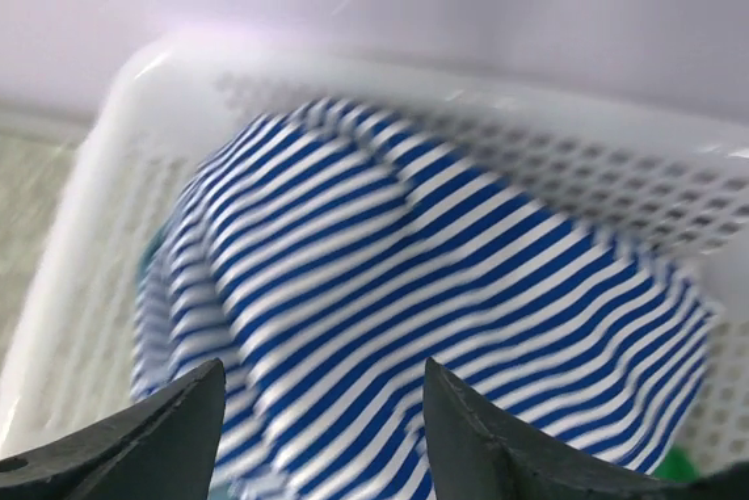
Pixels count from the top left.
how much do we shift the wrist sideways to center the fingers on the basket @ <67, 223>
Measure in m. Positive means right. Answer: -0.132
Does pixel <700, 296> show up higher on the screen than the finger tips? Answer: yes
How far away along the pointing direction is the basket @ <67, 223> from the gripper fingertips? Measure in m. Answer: 0.116
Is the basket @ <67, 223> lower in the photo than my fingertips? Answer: no
